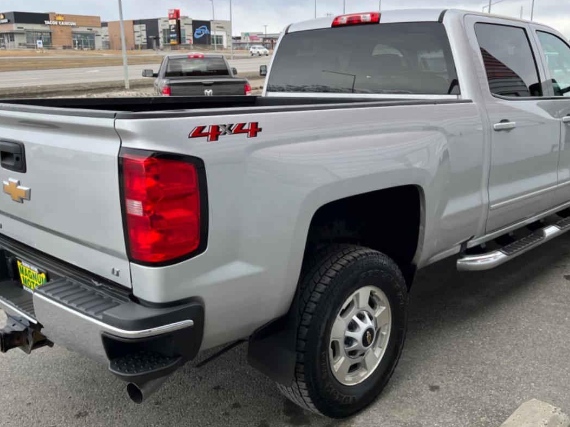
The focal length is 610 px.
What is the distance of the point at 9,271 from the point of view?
9.78 ft

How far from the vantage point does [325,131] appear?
8.52 feet

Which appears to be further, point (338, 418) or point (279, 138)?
point (338, 418)

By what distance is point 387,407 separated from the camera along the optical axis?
10.1ft

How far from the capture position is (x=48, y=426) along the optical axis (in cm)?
298

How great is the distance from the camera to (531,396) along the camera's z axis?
3088 mm

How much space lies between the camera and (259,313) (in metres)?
2.51

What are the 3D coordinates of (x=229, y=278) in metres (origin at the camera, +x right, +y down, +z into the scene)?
(-0.21, 0.25, 2.34)

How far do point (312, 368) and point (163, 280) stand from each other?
2.82ft

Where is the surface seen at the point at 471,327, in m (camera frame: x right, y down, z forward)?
(1.21, 0.74, 3.95)

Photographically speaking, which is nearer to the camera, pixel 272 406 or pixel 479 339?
pixel 272 406

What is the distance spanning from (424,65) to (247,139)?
192 cm

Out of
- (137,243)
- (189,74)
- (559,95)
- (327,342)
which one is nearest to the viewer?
(137,243)

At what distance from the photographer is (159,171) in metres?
2.09

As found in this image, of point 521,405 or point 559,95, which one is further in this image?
point 559,95

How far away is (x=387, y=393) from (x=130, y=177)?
185 centimetres

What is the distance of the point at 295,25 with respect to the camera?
4.63 meters

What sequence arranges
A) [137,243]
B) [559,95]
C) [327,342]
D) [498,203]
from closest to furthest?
[137,243] → [327,342] → [498,203] → [559,95]

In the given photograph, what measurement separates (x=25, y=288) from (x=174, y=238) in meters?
1.13

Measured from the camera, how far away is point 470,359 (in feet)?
11.5

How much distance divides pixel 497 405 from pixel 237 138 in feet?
6.23

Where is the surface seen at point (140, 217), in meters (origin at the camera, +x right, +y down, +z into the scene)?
(-0.50, 0.01, 2.13)

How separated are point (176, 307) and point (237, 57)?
212ft
